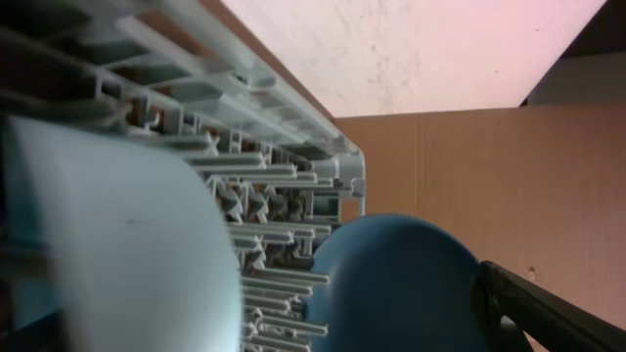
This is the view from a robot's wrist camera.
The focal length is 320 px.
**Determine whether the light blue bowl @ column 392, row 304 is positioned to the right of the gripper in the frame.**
Yes.

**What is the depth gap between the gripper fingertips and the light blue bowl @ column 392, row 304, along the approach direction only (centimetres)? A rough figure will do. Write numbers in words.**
Nineteen centimetres.

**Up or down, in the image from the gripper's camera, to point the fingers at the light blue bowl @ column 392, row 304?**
Down.

